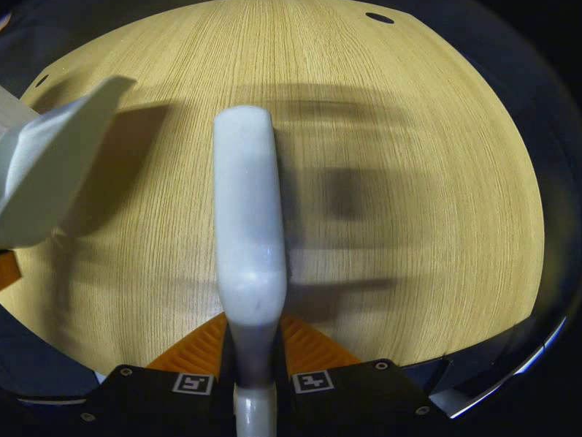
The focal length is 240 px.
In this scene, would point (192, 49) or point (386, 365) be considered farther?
point (192, 49)

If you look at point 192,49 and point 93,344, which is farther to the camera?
point 192,49

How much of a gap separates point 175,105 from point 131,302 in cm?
18.6

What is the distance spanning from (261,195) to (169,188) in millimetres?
82

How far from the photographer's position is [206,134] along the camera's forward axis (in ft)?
0.511

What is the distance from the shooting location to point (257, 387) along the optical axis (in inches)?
4.01

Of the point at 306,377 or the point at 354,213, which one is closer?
the point at 306,377

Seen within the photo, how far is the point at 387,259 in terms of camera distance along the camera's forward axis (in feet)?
0.484

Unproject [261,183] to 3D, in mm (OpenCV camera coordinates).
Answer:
(-14, -19, 110)

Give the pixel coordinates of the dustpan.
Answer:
(32, 164)

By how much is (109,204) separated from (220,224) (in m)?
0.117

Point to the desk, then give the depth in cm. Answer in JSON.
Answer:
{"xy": [397, 164], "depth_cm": 15.5}

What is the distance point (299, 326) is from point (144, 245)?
0.120 m

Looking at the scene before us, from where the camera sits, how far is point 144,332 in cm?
12.9

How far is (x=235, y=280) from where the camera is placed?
0.100 meters

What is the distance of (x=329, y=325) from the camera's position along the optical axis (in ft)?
0.460

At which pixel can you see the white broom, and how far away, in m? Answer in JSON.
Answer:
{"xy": [247, 223], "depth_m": 0.105}

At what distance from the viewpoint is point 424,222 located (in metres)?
0.150

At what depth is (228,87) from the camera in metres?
0.163

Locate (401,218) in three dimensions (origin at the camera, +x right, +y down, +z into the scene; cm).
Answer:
(7.8, 0.1, 15.1)
